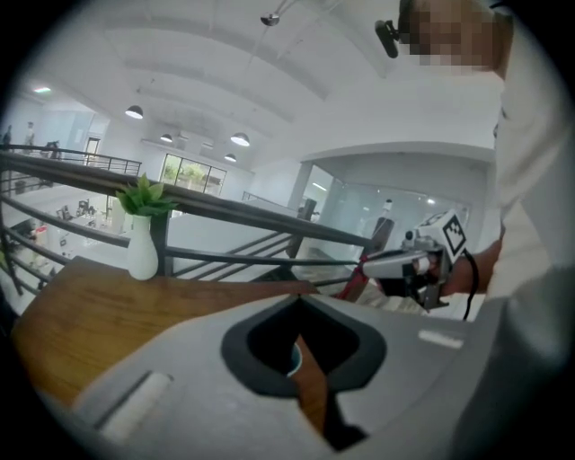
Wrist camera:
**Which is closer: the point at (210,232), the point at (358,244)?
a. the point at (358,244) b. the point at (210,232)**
a

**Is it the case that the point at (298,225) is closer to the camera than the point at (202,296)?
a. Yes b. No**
b

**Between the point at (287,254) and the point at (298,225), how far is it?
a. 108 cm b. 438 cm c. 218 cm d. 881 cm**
c

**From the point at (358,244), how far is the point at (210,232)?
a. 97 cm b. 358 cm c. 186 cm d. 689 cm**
c

